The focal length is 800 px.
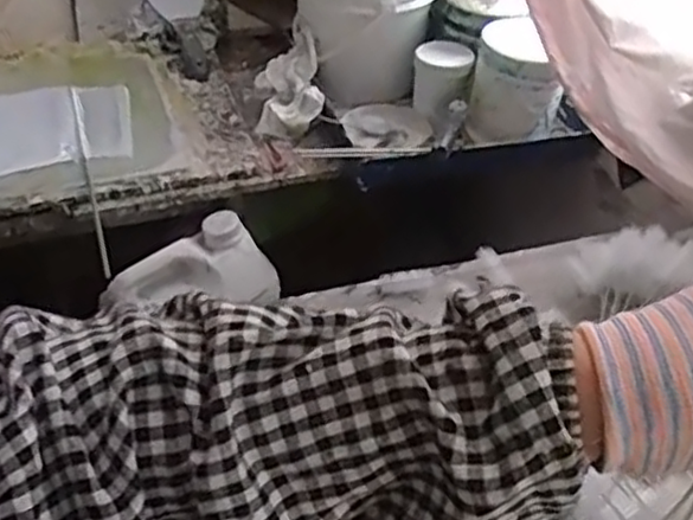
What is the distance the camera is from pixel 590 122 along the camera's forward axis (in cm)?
86.2

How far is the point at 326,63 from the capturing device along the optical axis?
39.63 inches

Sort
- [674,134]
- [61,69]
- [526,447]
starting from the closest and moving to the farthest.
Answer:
[526,447] < [674,134] < [61,69]

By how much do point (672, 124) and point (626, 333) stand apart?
23.07 inches

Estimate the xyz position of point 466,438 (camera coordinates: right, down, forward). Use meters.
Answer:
(0.043, 0.064, 0.287)

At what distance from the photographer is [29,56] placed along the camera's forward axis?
108.1 centimetres

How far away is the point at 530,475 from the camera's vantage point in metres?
0.273

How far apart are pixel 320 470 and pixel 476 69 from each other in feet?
2.449

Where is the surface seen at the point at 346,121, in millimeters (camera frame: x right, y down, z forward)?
(0, -174, 992)

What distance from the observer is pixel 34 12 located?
4.051ft

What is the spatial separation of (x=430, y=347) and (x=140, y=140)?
72.8 cm

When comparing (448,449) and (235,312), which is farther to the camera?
(235,312)

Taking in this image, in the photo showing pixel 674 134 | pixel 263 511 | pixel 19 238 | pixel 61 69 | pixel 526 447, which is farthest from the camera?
pixel 61 69

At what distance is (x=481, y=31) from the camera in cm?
94.1

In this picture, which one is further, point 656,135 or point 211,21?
point 211,21

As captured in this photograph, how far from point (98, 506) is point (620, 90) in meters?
0.703

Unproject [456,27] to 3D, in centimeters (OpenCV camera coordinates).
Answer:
(13.9, -29.3, 99.1)

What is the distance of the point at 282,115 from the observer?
99.9 cm

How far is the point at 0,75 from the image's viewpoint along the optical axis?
1.075 meters

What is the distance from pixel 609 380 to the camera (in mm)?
279

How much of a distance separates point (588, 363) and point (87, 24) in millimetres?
1160

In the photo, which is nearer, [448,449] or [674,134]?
[448,449]

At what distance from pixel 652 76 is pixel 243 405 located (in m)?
0.665
